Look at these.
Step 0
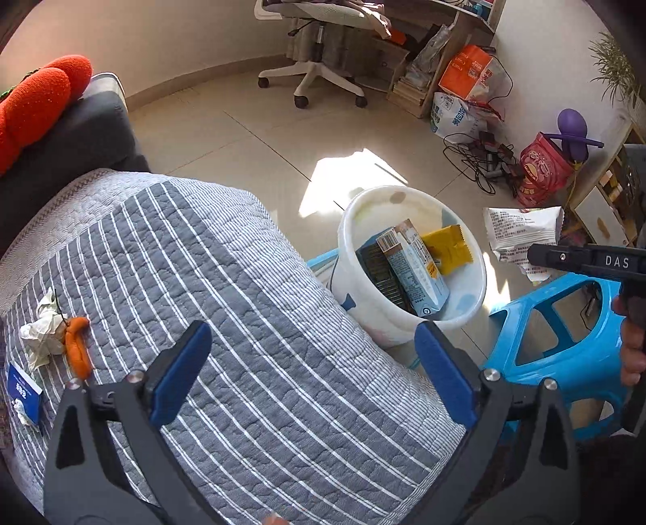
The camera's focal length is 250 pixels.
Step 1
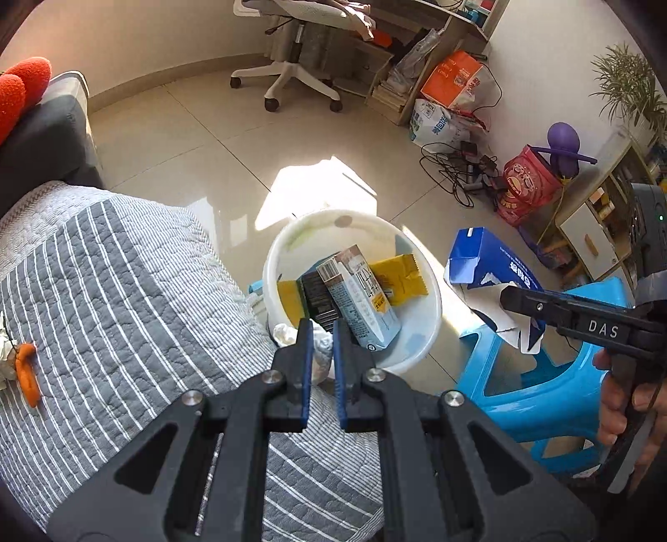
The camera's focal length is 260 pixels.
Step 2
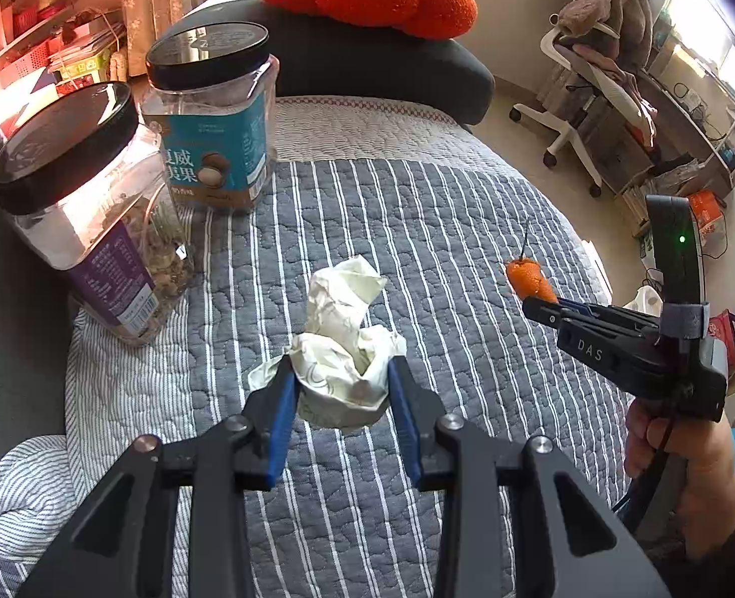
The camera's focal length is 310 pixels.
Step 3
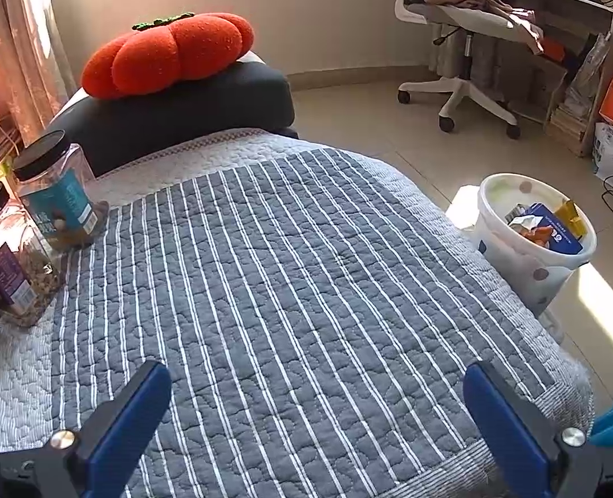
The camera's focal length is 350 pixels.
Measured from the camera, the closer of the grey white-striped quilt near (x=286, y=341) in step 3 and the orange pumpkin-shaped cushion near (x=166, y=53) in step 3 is the grey white-striped quilt.
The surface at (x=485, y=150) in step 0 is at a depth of 942 mm.
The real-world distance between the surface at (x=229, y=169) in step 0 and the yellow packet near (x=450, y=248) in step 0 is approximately 659 mm.
